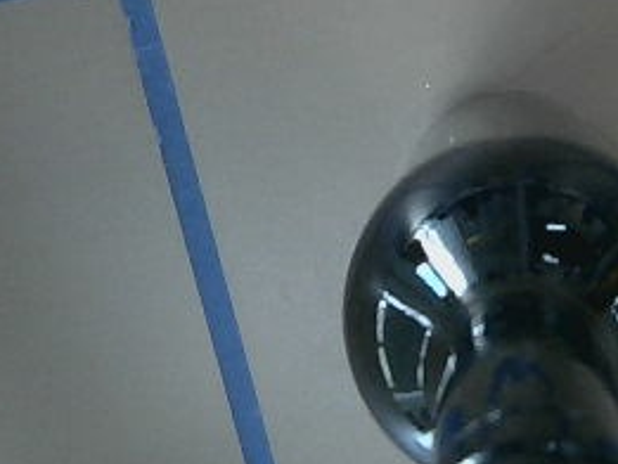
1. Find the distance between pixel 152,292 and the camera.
38.9 centimetres.
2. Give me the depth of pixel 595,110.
35.1 centimetres.
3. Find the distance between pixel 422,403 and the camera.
20.1 centimetres.
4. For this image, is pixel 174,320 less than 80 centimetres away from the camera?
Yes.
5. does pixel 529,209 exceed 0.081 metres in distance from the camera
Yes.
